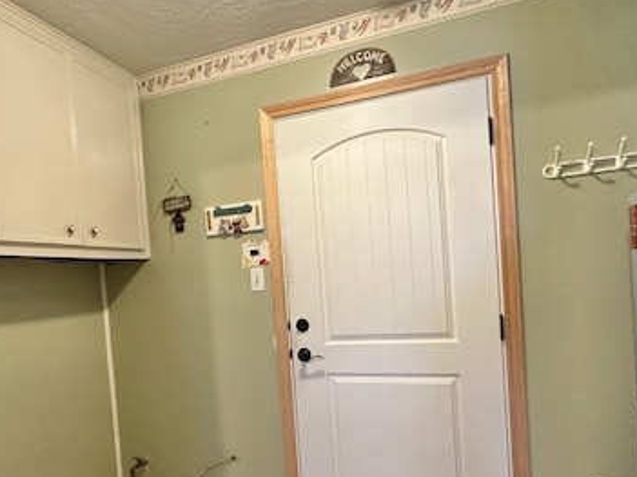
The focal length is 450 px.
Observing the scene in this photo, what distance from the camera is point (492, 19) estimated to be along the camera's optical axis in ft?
6.43

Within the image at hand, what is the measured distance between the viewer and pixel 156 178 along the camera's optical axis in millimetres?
2309

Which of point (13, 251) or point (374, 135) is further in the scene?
point (374, 135)

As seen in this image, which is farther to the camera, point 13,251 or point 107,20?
point 107,20

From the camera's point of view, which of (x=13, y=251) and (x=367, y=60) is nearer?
(x=13, y=251)

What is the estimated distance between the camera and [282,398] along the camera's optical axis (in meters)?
2.04

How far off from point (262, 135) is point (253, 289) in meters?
0.73

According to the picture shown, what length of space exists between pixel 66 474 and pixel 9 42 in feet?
6.10

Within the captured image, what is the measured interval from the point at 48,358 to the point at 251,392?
38.3 inches

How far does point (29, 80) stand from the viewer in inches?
67.2

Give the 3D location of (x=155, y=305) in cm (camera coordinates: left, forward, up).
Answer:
(87, 226, -37)

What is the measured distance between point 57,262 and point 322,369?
1376 millimetres

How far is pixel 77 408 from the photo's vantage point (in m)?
2.01

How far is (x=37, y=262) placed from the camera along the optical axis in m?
1.94

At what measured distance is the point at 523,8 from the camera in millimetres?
1934

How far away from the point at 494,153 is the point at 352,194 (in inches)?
22.3

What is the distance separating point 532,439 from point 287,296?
3.80ft

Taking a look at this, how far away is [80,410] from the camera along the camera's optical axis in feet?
6.64

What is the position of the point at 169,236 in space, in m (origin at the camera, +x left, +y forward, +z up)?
(0.78, 2.27, 0.00)

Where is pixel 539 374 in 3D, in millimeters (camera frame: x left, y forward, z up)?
(-851, 1810, -549)

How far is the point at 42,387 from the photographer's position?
6.05 ft
